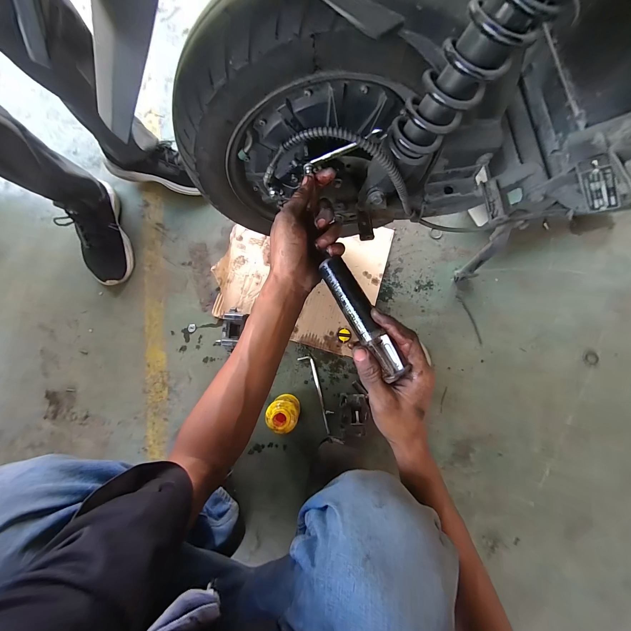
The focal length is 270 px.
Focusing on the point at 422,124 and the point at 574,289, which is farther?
the point at 574,289

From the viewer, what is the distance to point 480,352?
65.6 cm

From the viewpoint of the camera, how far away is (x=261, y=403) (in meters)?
0.350

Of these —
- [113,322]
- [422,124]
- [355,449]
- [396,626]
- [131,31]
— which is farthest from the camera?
[113,322]

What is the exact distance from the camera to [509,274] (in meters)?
0.686

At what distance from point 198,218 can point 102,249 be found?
234 mm

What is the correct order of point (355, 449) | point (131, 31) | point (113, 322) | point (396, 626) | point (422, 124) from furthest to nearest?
point (113, 322), point (355, 449), point (422, 124), point (131, 31), point (396, 626)

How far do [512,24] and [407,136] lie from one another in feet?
0.349

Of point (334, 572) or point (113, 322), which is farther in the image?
point (113, 322)

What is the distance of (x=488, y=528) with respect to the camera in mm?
589

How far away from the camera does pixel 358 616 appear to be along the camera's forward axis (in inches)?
6.83

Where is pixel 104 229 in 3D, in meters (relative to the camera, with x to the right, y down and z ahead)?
(-0.496, -0.201, 0.624)

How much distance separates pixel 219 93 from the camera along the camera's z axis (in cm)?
28.4

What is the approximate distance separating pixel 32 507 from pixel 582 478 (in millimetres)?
933

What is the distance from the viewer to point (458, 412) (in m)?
0.631

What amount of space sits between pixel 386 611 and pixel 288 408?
1.126ft

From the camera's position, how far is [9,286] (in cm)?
65.8

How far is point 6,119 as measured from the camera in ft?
1.387

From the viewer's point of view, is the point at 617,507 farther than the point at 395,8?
Yes

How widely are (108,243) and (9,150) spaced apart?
0.733 ft

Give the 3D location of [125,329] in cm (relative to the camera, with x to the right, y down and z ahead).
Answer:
(-46.5, 3.4, 65.2)

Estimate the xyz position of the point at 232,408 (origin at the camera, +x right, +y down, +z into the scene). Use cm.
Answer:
(-10.0, 11.2, 32.1)

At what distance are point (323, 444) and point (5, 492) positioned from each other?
1.534ft
